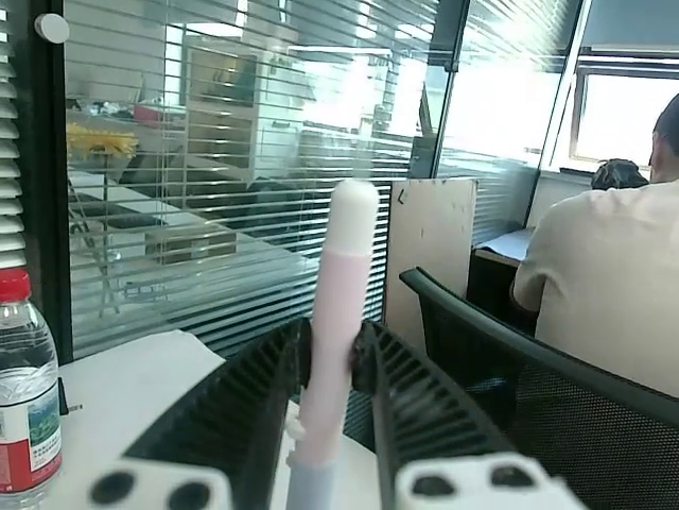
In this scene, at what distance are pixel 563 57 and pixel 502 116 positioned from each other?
0.467 meters

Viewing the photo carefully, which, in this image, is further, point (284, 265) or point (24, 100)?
point (284, 265)

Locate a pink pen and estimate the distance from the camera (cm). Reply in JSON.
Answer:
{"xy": [348, 244], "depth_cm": 12.8}

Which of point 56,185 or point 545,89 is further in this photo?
point 545,89

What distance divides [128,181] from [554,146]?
5.435 feet

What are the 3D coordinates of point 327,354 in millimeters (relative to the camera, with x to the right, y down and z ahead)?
(-6, 28, 135)

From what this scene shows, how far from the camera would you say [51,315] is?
62.2 cm

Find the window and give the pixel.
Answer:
(626, 118)

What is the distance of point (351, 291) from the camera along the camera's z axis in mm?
131

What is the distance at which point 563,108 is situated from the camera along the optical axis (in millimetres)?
1837

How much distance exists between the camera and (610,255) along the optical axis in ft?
2.295

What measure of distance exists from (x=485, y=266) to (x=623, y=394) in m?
1.069

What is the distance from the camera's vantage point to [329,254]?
0.425ft

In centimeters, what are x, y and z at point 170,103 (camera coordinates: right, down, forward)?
(-26.6, -22.4, 71.1)

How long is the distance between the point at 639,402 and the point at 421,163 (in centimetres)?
89.0

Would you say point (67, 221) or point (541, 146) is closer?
point (67, 221)

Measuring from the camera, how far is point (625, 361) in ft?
2.236

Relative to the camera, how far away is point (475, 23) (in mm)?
1235

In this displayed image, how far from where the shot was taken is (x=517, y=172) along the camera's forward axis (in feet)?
5.670
